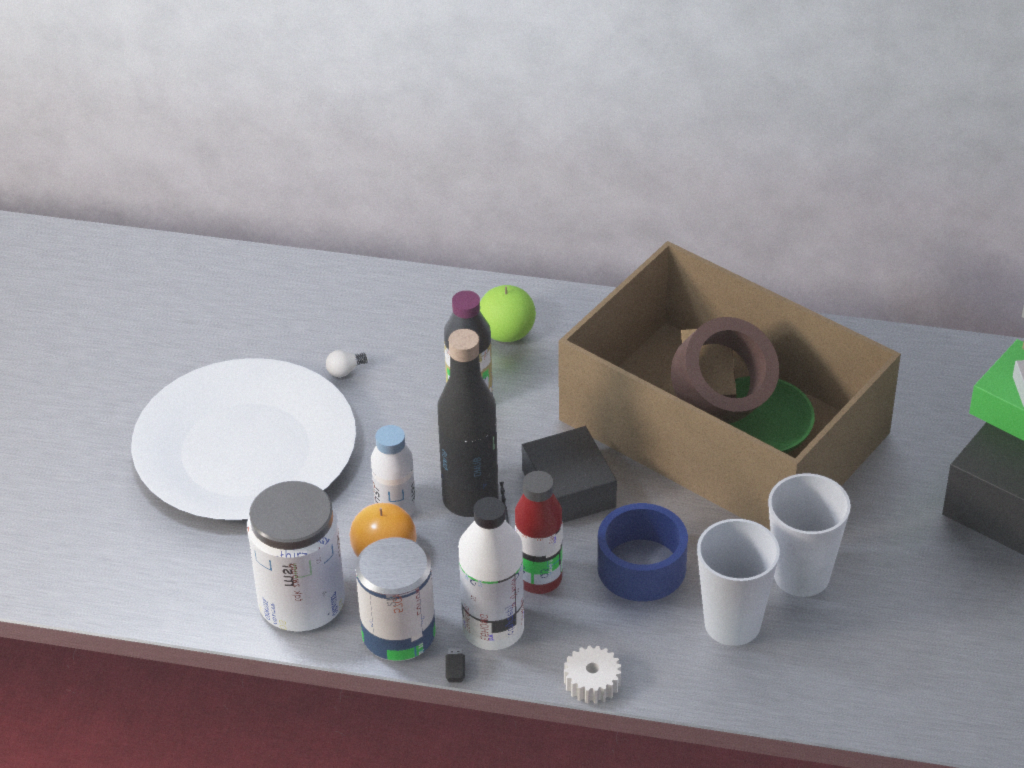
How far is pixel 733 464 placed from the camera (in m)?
2.46

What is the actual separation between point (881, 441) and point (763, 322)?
0.597 feet

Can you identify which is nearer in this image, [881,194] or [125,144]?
[881,194]

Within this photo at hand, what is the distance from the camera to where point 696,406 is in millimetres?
2530

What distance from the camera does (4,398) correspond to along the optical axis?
2.65 m

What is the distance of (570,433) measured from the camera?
2.54 meters

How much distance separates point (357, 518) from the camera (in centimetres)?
243.9

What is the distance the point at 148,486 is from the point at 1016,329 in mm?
1113

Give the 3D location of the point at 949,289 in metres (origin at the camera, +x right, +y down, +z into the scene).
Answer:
(0.538, -0.116, 2.926)

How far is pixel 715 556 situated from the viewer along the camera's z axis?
93.24 inches

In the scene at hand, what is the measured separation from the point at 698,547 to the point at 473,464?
268mm

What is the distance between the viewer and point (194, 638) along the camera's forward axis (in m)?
2.40

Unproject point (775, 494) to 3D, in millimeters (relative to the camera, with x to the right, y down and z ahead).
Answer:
(264, 111, 2385)

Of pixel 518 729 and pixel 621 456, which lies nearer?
pixel 621 456

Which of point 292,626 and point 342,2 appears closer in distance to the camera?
point 292,626

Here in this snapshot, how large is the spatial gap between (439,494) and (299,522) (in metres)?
0.25

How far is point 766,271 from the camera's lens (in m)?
2.96
